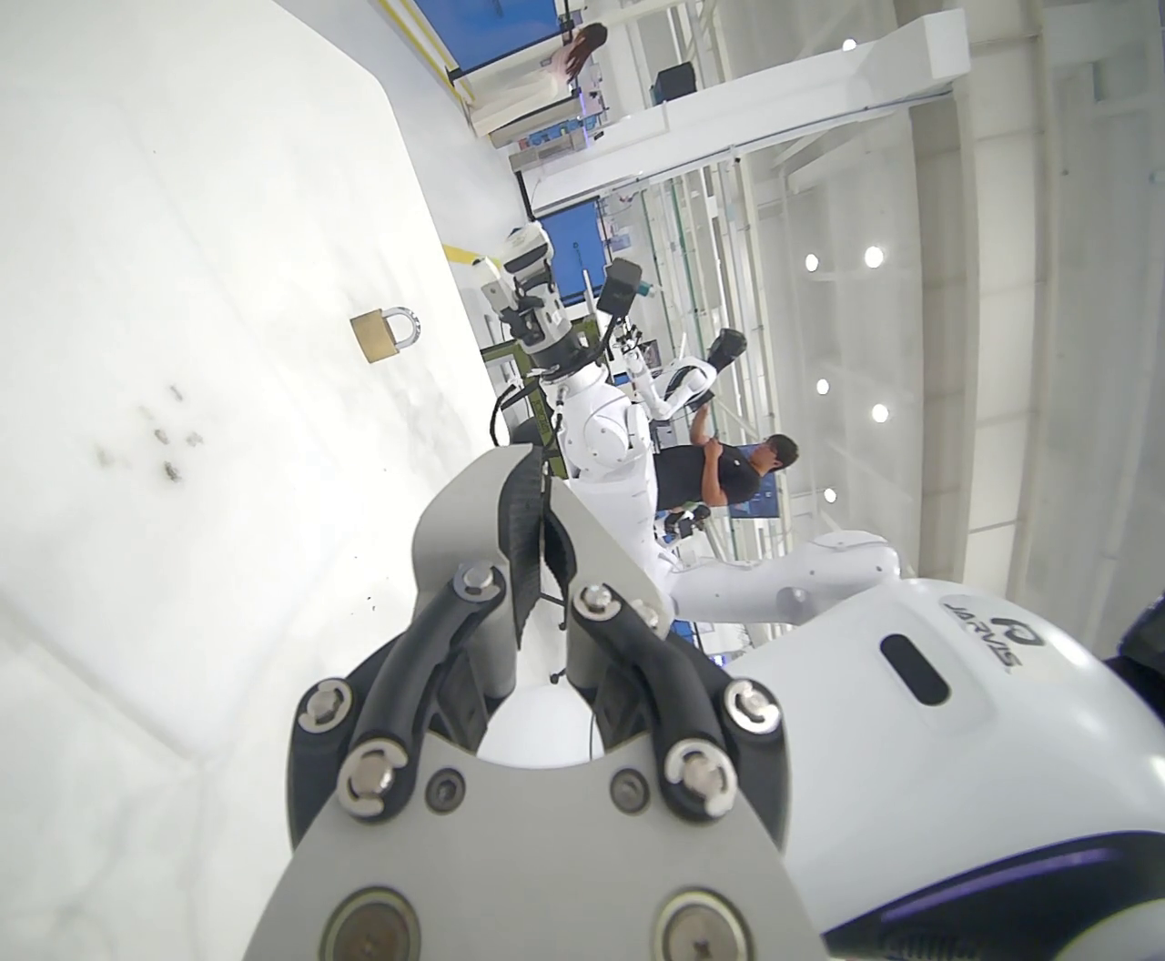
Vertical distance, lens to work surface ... 23.2 centimeters
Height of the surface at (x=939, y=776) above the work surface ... 37.7 centimeters
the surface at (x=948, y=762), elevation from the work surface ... 38.5 centimeters
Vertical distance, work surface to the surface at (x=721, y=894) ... 23.2 centimeters
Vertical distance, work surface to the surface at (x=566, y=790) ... 21.4 centimeters
